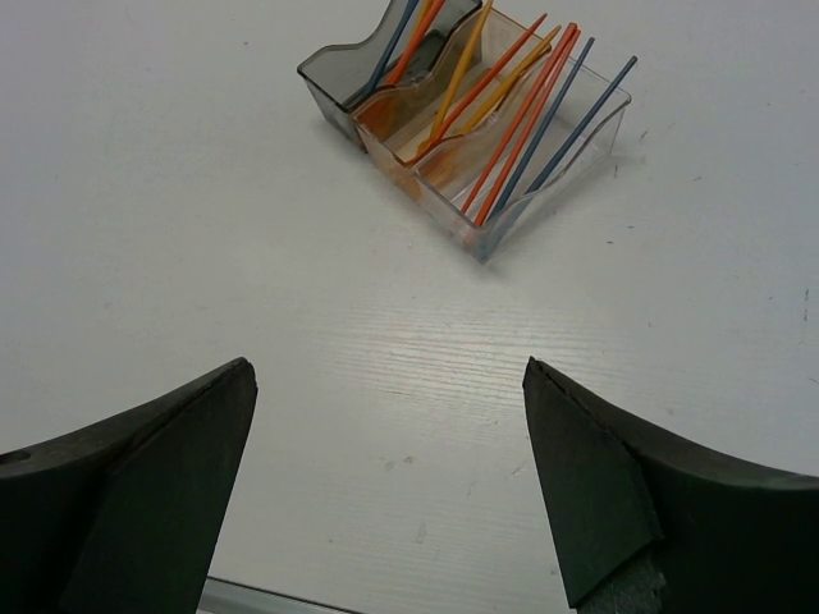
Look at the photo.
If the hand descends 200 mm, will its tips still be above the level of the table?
Yep.
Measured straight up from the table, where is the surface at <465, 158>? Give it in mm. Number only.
32
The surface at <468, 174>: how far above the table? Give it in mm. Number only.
19
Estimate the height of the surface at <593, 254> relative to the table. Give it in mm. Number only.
0
